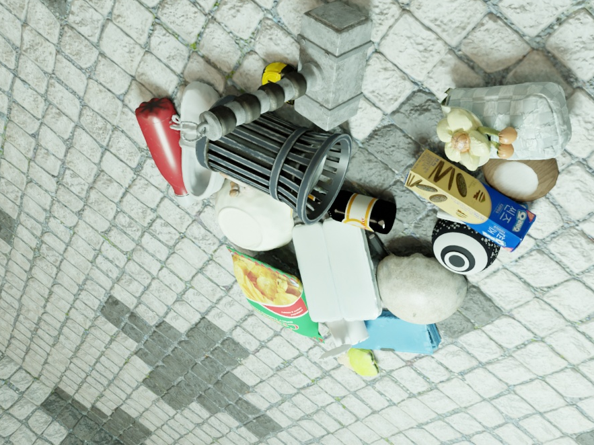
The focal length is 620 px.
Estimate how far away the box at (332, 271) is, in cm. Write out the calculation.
Edges: (326, 219), (349, 321)
Actual size parallel to the image plane ≈ 20.5 cm
Size in the image = √((349 − 326)² + (321 − 219)²) = 105 px
Distance = focal length × actual size ÷ size in the image = 620 × 20.5 ÷ 105 = 121.0 cm
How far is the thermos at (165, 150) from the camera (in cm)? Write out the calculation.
Edges: (150, 99), (188, 204)
Actual size parallel to the image plane ≈ 22.5 cm
Size in the image = √((188 − 150)² + (204 − 99)²) = 112 px
Distance = focal length × actual size ÷ size in the image = 620 × 22.5 ÷ 112 = 124.6 cm
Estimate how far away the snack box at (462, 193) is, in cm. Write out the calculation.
Edges: (412, 165), (525, 235)
Actual size parallel to the image plane ≈ 21.1 cm
Size in the image = √((525 − 412)² + (235 − 165)²) = 133 px
Distance = focal length × actual size ÷ size in the image = 620 × 21.1 ÷ 133 = 98.4 cm
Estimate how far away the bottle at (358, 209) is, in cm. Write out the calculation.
Edges: (332, 203), (394, 221)
Actual size parallel to the image plane ≈ 11.9 cm
Size in the image = √((394 − 332)² + (221 − 203)²) = 65 px
Distance = focal length × actual size ÷ size in the image = 620 × 11.9 ÷ 65 = 113.5 cm
